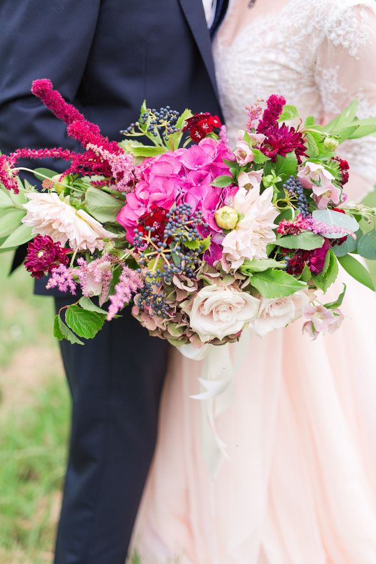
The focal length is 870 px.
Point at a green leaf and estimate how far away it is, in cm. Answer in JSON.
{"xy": [276, 283], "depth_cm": 98.0}
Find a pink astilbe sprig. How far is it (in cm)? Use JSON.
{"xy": [311, 227], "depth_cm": 98.7}
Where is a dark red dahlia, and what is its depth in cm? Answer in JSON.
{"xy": [283, 142], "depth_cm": 100.3}
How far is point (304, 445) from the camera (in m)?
1.39
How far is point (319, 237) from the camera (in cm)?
99.8
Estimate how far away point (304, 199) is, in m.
1.02
